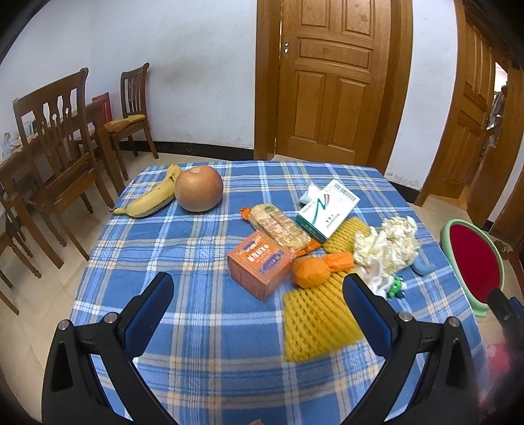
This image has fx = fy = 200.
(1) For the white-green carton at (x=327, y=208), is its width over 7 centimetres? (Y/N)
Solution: N
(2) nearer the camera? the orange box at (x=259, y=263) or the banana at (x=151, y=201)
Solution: orange box
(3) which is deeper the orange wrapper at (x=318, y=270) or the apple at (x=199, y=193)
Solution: apple
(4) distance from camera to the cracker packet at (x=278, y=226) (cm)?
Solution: 25
